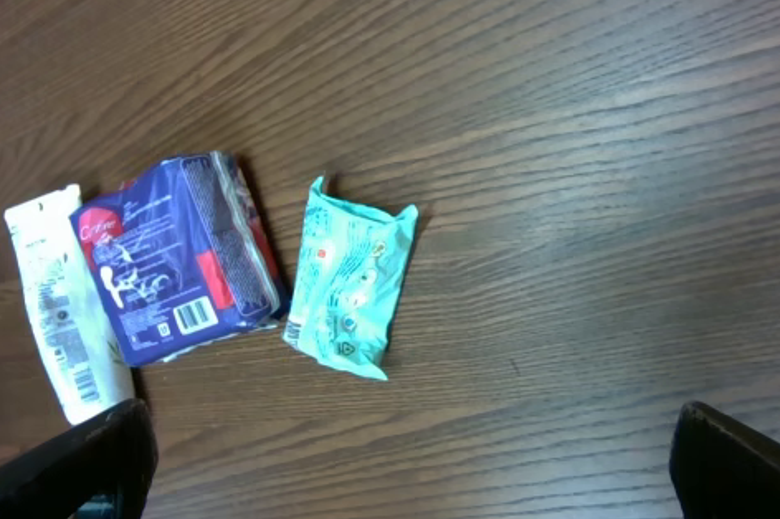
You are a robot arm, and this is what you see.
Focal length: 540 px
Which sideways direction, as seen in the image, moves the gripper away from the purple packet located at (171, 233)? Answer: right
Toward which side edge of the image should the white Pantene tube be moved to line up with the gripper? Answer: right
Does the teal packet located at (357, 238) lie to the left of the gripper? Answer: yep
